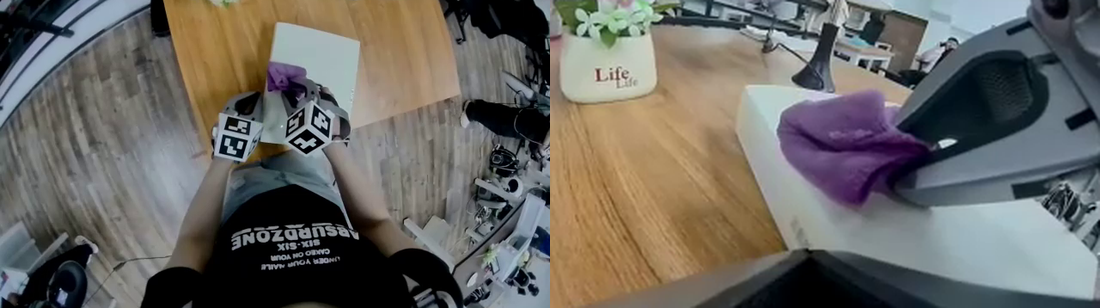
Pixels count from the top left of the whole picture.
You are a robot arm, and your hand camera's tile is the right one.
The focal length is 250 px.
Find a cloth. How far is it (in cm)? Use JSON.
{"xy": [850, 144], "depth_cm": 12.0}
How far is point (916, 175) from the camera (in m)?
0.122
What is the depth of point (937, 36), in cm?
405.5
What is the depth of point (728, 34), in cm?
83.9
